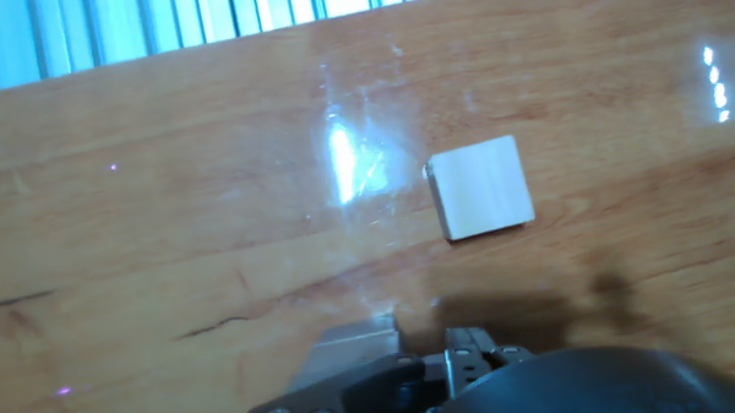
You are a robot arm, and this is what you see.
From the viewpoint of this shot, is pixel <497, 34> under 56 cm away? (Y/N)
Y

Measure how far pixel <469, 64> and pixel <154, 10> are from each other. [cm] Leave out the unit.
25.7

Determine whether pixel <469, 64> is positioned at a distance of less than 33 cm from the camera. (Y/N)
N

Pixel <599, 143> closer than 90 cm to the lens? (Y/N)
Y

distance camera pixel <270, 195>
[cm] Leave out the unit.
44.2

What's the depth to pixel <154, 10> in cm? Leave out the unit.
45.3

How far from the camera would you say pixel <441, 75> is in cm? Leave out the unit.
44.0

